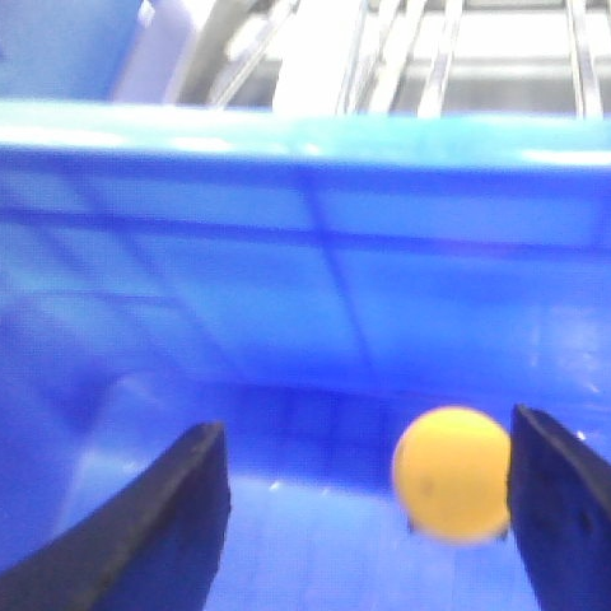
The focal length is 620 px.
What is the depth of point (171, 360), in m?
0.269
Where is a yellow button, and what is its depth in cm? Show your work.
Position in the image: (451, 458)
Edge pixels: (449, 541), (452, 406)
Size in pixels = sqrt((452 - 449)^2 + (541 - 406)^2) = 135 px
Real size: about 3.7 cm
Distance from the camera = focal length * real size / size in pixels = 620 * 3.7 / 135 = 17.0 cm
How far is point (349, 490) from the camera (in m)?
0.253
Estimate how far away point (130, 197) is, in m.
0.163
